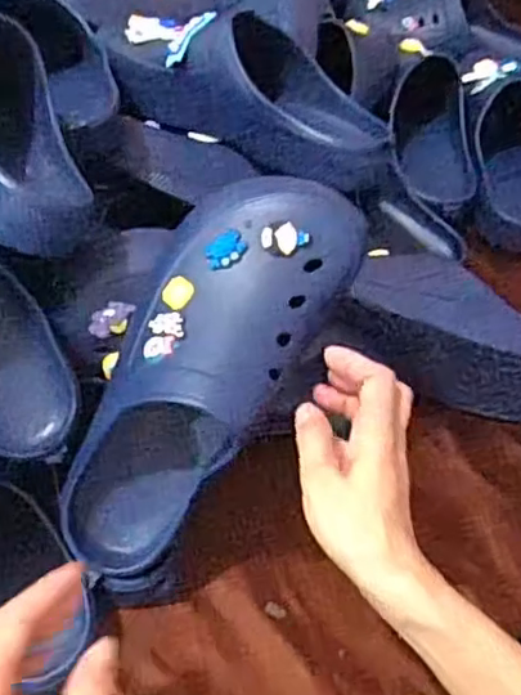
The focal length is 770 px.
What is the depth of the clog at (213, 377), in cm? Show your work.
Edge pixels: (319, 183), (76, 553)
Real size ≈ 29.0 cm
Size in the image = √((319 − 76)² + (553 − 183)²) = 443 px
Distance = focal length × real size ÷ size in the image = 770 × 29.0 ÷ 443 = 50.4 cm
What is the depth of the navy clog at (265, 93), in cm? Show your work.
Edge pixels: (106, 45), (388, 170)
Real size ≈ 25.9 cm
Size in the image = √((388 − 106)² + (170 − 45)²) = 308 px
Distance = focal length × real size ÷ size in the image = 770 × 25.9 ÷ 308 = 64.8 cm
